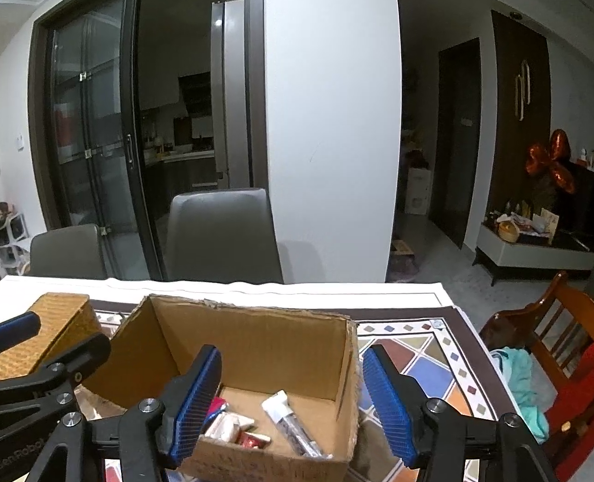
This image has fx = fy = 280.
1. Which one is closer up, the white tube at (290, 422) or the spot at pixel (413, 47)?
the white tube at (290, 422)
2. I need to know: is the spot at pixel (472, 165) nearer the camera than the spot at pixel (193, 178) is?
yes
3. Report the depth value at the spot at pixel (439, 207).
3.04 m
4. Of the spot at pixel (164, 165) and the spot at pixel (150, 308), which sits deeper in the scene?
the spot at pixel (164, 165)
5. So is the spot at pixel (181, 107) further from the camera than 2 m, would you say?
yes
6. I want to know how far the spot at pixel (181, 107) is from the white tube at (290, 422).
3.80 m
